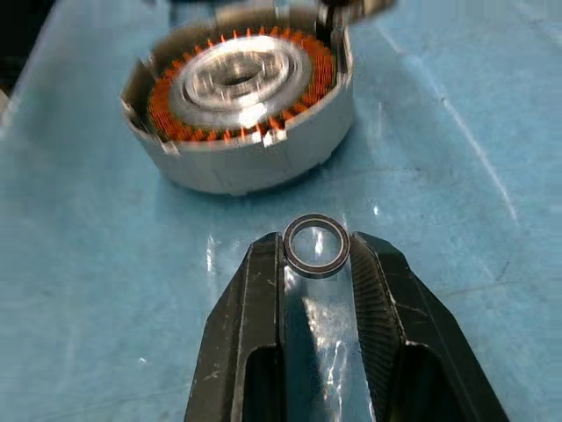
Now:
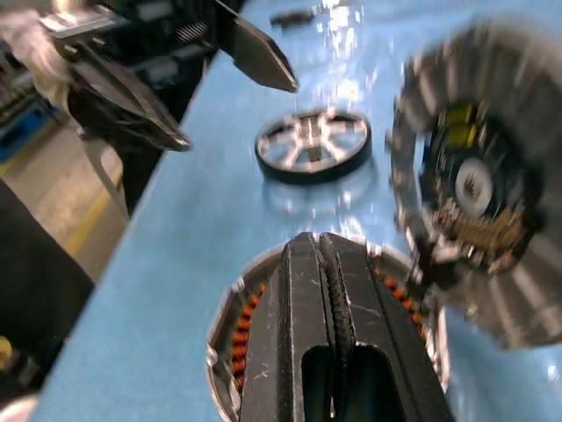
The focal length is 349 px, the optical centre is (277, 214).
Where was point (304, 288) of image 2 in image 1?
on the gripper
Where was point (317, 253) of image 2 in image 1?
on the gripper
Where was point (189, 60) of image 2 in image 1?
out of view
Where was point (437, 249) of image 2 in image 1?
out of view
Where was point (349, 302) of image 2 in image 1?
on the gripper
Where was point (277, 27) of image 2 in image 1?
out of view
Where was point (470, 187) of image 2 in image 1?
out of view
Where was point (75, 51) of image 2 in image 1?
out of view
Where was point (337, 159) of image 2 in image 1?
out of view
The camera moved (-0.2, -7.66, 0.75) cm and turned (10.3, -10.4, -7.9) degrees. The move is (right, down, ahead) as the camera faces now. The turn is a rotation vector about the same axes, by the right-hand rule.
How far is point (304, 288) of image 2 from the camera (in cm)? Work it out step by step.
In image 1: it moves with the camera, so can't triangulate
Depth by eye ≈ 7.0 cm
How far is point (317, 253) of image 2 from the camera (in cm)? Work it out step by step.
In image 1: it moves with the camera, so can't triangulate
Depth by eye ≈ 8.4 cm
